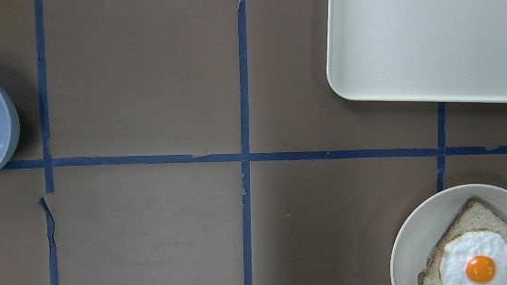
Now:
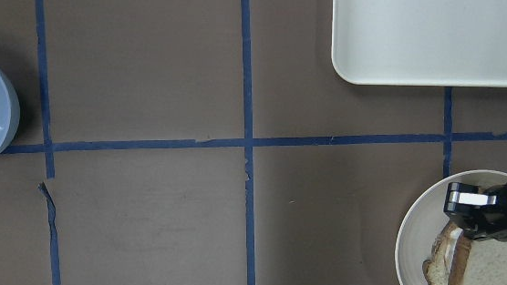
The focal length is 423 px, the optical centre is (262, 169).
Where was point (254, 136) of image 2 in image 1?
[251, 150]
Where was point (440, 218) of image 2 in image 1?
[434, 231]
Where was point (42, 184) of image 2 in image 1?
[41, 199]
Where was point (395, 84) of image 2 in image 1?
[389, 100]
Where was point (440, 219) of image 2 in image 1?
[434, 233]
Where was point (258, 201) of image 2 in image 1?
[255, 215]
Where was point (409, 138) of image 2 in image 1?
[404, 153]
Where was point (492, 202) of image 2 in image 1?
moved
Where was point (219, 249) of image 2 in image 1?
[216, 263]
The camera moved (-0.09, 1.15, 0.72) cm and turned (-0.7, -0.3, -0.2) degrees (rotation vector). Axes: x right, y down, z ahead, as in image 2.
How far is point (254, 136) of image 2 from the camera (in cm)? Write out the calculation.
In image 1: (251, 150)
Lens distortion: small
With the camera's turn undone = (251, 150) rotated by (0.7, 0.3, 0.2) degrees = (253, 145)
Shift in y = 145 - 136 = 9 px, too small to triangulate
Depth by eye ≈ 50.9 cm
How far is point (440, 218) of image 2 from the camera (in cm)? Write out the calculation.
In image 1: (434, 231)
Lens distortion: small
With the camera's turn undone = (434, 231) rotated by (0.7, 0.3, 0.2) degrees = (436, 226)
Shift in y = 226 - 218 = 8 px, too small to triangulate
Depth by eye ≈ 51.6 cm
